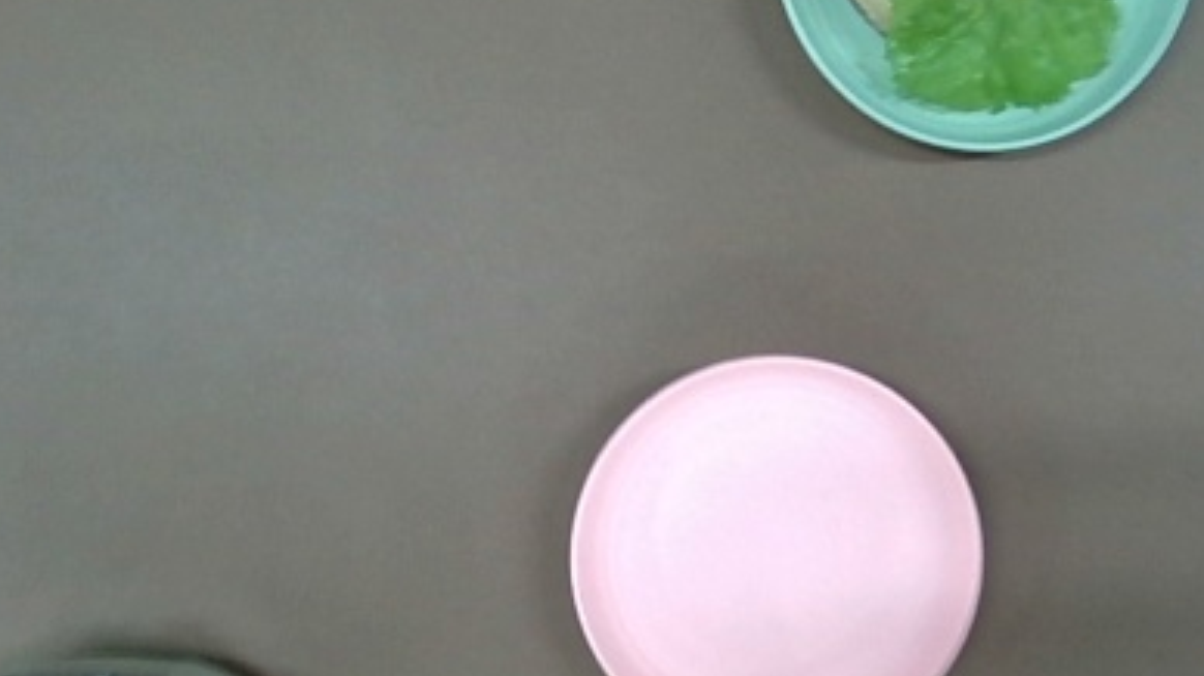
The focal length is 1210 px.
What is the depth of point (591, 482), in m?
0.57
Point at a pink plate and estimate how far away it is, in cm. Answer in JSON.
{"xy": [777, 528], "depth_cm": 60.0}
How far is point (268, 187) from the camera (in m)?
0.57
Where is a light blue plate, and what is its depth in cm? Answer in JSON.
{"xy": [1155, 4], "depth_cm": 56.0}
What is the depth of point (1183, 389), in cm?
60.1
